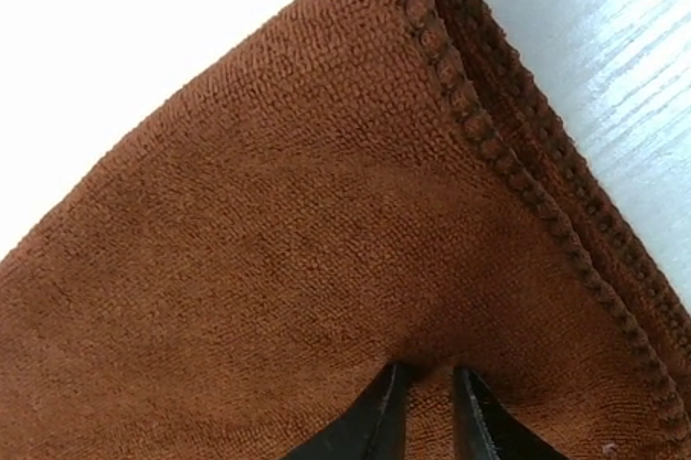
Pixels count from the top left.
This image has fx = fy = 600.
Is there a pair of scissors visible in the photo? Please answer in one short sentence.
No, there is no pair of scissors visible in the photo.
What lateral offset separates the brown cloth at (284, 238) from the gripper's fingertips?
left: 3.0 cm
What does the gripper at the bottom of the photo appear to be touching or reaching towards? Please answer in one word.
Cloth
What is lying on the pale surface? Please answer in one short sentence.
A folded brown cloth is lying on the pale surface.
